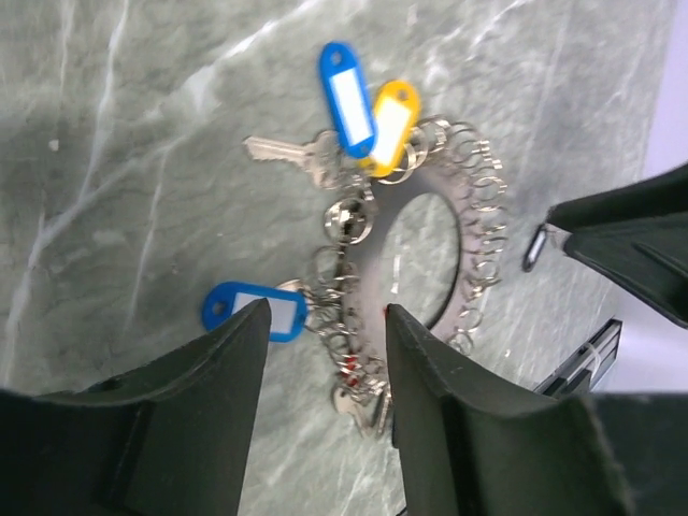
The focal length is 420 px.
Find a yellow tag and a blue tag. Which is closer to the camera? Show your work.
Yellow tag: pixel (398, 104), depth ≈ 20.0 cm
Blue tag: pixel (342, 80), depth ≈ 17.6 cm
Comparison: 17.6 < 20.0
Closer to the camera: blue tag
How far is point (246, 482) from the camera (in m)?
0.187
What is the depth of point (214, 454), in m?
0.089
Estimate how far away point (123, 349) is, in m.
0.137
